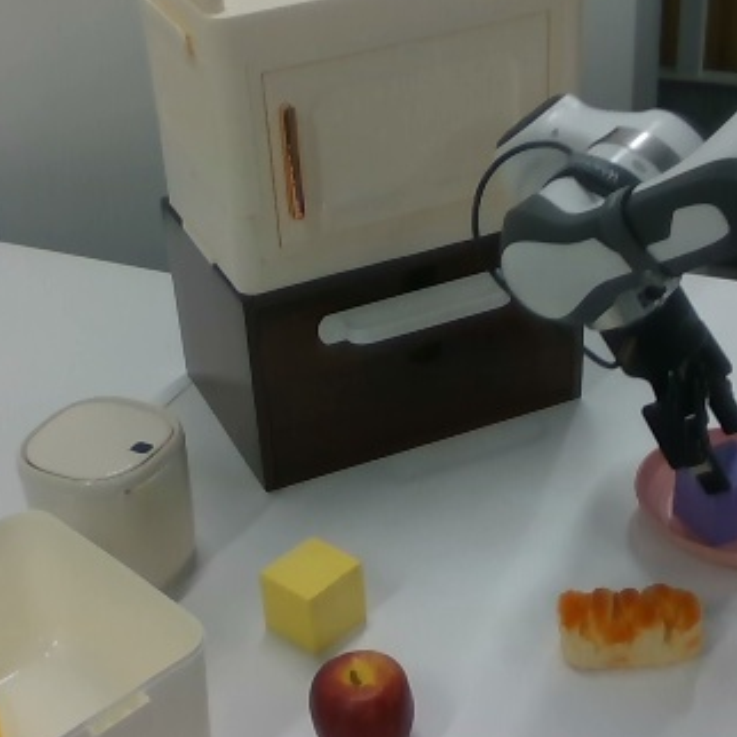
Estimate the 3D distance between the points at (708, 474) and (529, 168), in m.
0.295
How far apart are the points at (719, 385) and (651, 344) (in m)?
0.114
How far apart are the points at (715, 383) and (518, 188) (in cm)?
25.9
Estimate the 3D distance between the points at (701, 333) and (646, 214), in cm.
27.8
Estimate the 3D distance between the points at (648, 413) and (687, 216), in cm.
29.1
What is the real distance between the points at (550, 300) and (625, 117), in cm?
15.6
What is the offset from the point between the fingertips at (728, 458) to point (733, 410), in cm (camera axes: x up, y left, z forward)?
4.1, -1.1, 2.3
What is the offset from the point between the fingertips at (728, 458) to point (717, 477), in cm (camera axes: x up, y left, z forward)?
-1.3, 2.4, -4.8
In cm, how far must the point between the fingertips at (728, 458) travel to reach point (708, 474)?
6.1
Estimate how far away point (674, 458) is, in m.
1.127
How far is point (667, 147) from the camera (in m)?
0.995
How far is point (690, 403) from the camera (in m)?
1.142
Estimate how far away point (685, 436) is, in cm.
111.3
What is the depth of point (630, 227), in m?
0.899
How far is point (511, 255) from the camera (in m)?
0.991
